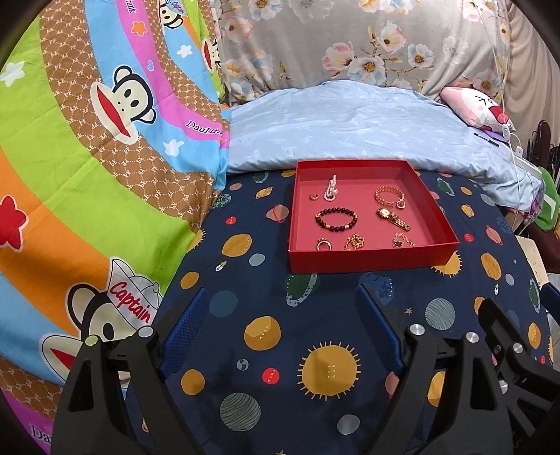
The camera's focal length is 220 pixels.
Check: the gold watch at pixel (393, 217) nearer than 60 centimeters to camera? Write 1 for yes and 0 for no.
1
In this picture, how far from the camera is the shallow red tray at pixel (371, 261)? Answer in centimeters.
~25.5 centimeters
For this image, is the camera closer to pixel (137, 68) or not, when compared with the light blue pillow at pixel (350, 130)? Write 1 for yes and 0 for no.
1
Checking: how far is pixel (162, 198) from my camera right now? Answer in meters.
~0.364 meters
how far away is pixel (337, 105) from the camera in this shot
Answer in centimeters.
~77.4 centimeters
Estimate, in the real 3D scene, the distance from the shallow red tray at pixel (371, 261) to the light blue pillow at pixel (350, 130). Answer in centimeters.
~45.9 centimeters
